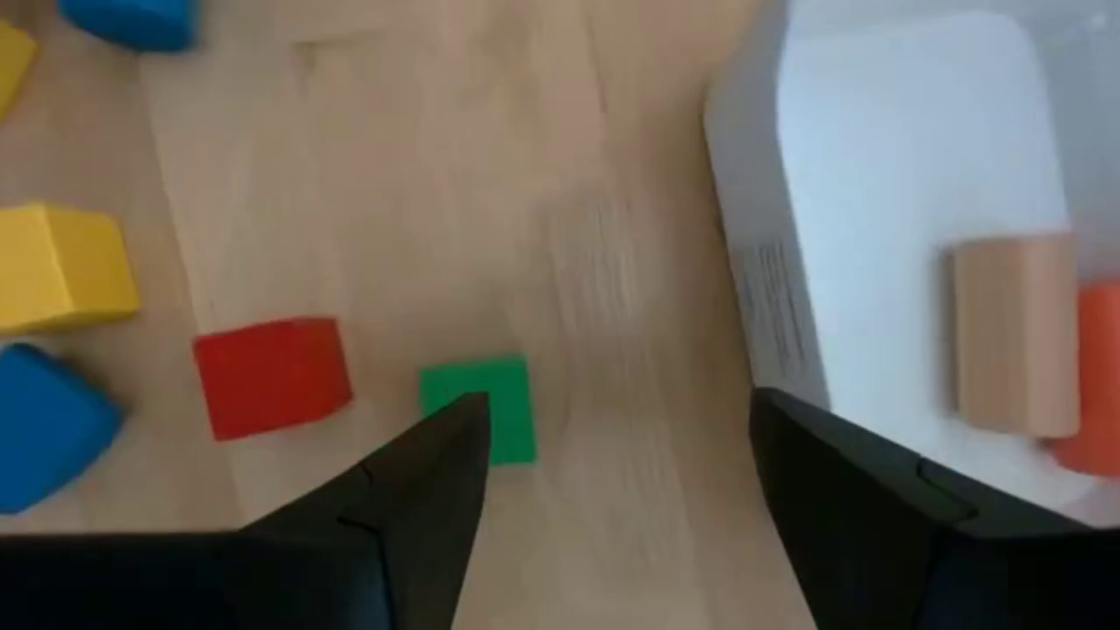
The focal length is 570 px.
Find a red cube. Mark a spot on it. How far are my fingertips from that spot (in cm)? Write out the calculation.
Where the fingertips would meet: pixel (616, 415), depth ≈ 10.9 cm
Red cube: pixel (272, 375), depth ≈ 15.0 cm
Forward = object depth - fingertip depth = 15.0 - 10.9 = 4.1 cm
Right of the fingertips ≈ -8.8 cm
Down from the fingertips ≈ -0.4 cm
Total distance = √(forward² + right² + down²) = √(4.1² + (-8.8)² + (-0.4)²) = 9.7 cm
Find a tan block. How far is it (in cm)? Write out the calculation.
Pixel: (1014, 333)
Edges: (1008, 238), (1022, 434)
Size in the image = √((1022 - 1008)² + (434 - 238)²) = 196 px
Real size ≈ 5.9 cm
Depth = focal length · real size / size in the image = 570 · 5.9 / 196 = 17.2 cm
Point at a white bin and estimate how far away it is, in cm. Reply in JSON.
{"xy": [893, 209], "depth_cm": 19.3}
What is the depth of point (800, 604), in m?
0.20
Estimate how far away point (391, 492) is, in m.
0.07
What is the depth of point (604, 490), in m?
0.19
